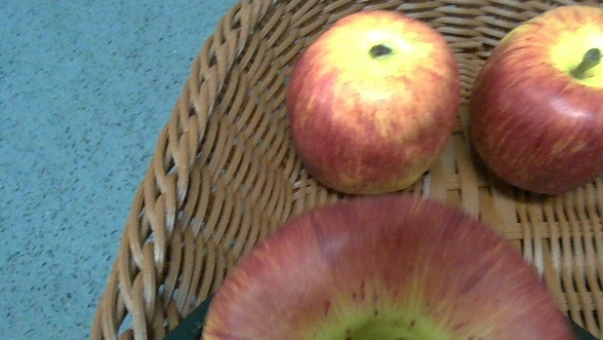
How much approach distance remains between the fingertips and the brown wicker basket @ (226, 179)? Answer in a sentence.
Counting only the direction the gripper points, the brown wicker basket @ (226, 179) is ahead of the jaw tips by 61 mm.
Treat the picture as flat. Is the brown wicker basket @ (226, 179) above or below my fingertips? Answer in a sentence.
In the picture, the brown wicker basket @ (226, 179) is above the fingertips.
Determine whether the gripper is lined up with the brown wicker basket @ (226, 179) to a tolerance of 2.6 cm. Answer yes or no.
no
